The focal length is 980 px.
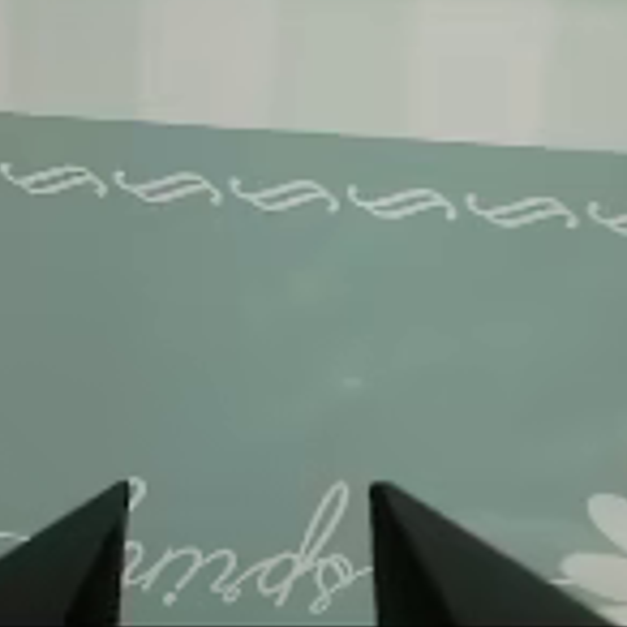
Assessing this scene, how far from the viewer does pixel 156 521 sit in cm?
32.1

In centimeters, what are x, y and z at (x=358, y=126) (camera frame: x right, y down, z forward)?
(1.4, -5.7, 30.1)

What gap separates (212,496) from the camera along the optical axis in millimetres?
320

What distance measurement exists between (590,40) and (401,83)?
56 millimetres

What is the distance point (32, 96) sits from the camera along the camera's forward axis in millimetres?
301

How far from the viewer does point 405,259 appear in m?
0.307

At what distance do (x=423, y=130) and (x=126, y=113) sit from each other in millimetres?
91

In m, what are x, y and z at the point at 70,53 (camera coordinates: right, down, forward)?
(-0.075, -0.080, 0.299)

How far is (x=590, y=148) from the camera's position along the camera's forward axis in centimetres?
30.0

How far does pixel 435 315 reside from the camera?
0.309m

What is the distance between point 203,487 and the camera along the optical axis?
31.9 cm

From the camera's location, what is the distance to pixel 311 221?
1.003 ft

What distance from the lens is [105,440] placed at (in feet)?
1.041

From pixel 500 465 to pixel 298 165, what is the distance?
11.4cm

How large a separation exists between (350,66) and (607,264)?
0.098 m

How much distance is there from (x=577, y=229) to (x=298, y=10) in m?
0.107

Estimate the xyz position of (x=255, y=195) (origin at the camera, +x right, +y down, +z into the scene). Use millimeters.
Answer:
(-18, -37, 305)

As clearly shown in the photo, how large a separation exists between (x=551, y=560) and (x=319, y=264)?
0.120 m
